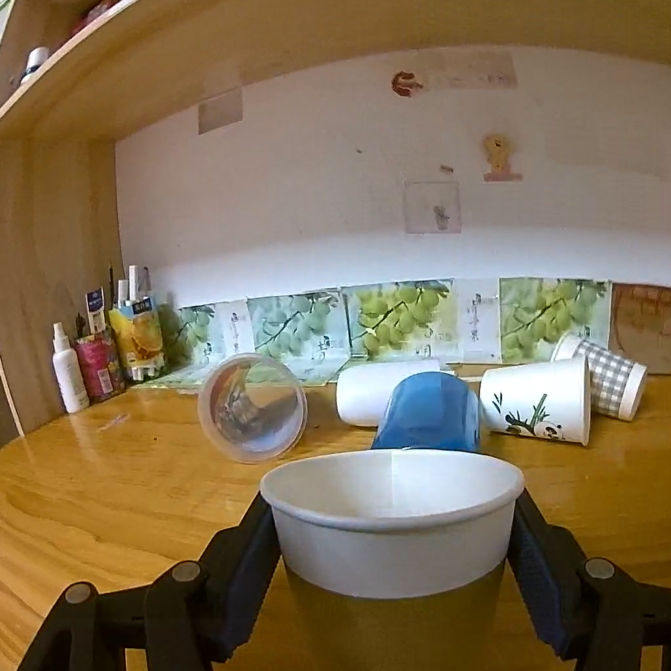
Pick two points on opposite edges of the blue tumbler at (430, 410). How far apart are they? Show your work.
Actual size ≈ 6.4 cm
Endpoints: (386, 409), (479, 412)
Size in the image = √((479 − 386)² + (412 − 409)²) = 93 px
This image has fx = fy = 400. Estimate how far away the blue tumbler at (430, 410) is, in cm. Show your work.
Depth = focal length × actual size ÷ size in the image = 400 × 6.4 ÷ 93 = 27.5 cm
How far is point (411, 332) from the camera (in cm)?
54.1
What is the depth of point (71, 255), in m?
0.458
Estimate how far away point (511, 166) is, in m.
0.438
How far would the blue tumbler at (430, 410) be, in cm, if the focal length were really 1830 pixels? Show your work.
Depth = focal length × actual size ÷ size in the image = 1830 × 6.4 ÷ 93 = 125.9 cm
